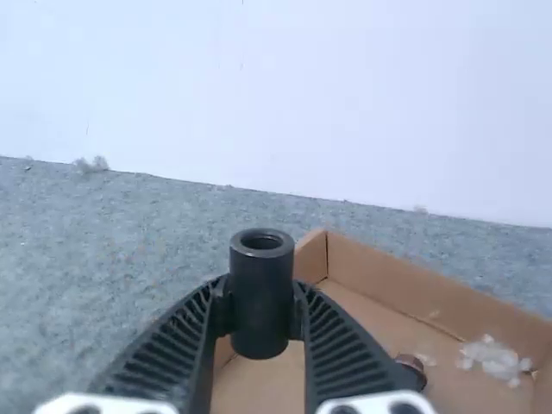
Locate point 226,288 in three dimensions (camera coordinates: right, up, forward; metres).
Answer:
(-0.018, -0.024, 0.116)

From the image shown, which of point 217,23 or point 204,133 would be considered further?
point 204,133

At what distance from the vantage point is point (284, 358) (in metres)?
0.223

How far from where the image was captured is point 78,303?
0.886 feet

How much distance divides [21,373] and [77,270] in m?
0.094

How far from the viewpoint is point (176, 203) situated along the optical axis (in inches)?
15.32

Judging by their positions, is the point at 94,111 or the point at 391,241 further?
the point at 94,111

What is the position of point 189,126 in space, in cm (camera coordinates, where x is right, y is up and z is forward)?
(-9.9, 8.4, 40.2)

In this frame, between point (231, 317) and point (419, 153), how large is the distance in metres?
0.277

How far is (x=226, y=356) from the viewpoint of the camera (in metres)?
0.215

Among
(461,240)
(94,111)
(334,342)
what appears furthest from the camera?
(94,111)

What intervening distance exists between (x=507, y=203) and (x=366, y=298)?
17.4cm

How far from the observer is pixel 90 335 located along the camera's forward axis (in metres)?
0.245

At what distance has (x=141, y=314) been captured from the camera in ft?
0.852

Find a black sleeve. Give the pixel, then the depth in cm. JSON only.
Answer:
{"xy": [260, 260], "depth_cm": 10.4}

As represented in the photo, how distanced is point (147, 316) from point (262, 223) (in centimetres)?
13.3

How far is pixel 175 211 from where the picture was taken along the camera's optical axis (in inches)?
14.84

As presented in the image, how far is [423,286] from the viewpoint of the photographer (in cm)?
23.3
